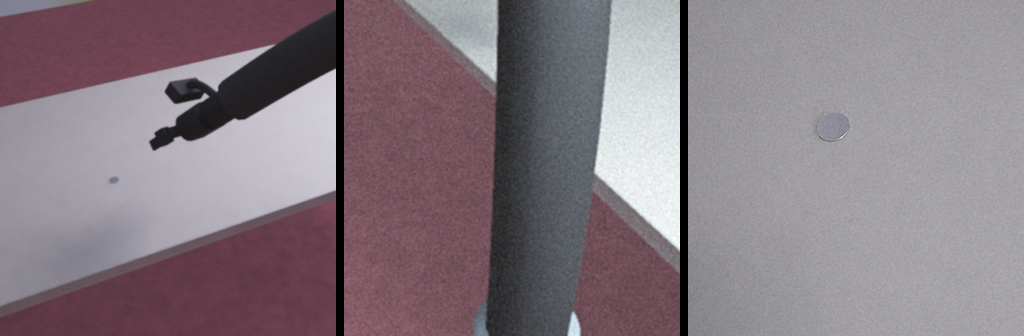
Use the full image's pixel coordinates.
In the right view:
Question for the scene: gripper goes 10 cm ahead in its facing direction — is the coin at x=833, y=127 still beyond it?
yes
